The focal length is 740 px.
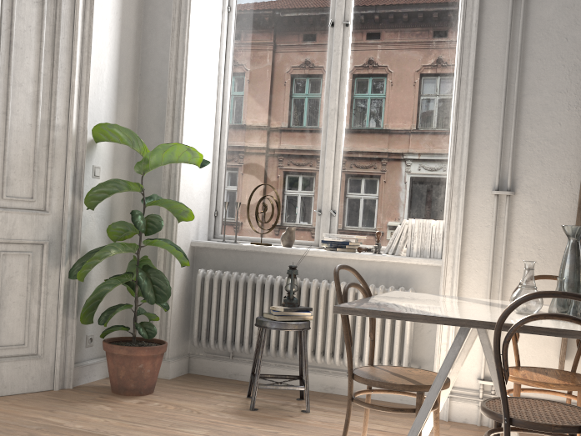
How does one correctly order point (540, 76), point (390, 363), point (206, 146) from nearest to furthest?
point (540, 76)
point (390, 363)
point (206, 146)

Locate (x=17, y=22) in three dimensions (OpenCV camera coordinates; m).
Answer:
(-1.53, -1.10, 4.25)

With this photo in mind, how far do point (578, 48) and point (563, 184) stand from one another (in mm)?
759

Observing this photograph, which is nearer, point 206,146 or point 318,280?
point 318,280

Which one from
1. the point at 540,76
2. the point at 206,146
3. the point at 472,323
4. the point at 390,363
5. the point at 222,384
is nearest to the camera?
the point at 472,323

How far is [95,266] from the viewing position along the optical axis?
4.76m

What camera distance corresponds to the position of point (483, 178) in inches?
170

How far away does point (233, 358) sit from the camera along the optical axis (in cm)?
511

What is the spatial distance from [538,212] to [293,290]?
1.49 metres

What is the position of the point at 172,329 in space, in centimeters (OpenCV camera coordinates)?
(-80, 76, 500)

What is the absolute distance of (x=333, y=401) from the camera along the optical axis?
4615 millimetres

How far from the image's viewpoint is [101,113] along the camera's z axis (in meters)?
4.75

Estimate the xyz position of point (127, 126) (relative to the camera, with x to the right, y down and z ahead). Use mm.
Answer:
(-1098, -614, 5029)

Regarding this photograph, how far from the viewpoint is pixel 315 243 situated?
203 inches

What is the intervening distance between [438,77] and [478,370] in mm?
1937

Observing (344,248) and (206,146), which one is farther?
(206,146)

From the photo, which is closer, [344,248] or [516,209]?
[516,209]

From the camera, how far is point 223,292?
495 centimetres

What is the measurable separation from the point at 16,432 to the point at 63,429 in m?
0.22

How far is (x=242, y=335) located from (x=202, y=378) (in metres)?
0.44

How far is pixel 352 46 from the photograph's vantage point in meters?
5.15

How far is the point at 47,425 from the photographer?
3.68 m

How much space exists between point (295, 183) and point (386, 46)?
1.12m
